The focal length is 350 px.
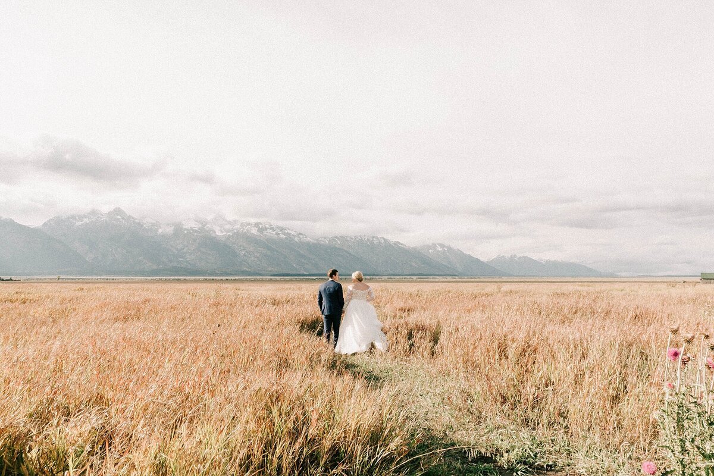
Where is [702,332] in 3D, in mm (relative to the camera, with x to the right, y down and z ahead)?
(2982, 819, 3027)

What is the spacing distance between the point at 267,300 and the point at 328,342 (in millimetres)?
9943

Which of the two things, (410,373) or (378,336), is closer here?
(410,373)

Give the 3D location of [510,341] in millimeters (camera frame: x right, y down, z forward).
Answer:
(3252, 2182, 7414)

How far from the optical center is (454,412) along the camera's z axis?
4.99 m

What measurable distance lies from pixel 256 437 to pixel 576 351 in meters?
6.23

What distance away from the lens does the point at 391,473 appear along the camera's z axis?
297 cm

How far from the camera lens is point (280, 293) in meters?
29.1

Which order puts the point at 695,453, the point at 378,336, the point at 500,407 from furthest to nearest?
the point at 378,336 > the point at 500,407 > the point at 695,453

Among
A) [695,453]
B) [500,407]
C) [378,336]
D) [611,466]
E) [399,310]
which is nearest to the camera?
[695,453]

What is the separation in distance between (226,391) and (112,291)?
3492 cm

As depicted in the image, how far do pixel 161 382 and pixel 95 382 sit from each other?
765 millimetres

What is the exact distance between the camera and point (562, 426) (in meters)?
4.45

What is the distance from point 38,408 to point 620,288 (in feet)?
169

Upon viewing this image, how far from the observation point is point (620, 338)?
754cm

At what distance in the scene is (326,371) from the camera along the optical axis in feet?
19.1

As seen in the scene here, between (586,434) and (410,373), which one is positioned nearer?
(586,434)

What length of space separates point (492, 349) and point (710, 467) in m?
4.28

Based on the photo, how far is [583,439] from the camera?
420 centimetres

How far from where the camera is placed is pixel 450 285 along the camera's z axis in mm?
75812

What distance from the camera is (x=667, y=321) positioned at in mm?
10164

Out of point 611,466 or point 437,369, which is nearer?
point 611,466

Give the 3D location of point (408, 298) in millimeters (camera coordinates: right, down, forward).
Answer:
(3245, 3845, 22109)
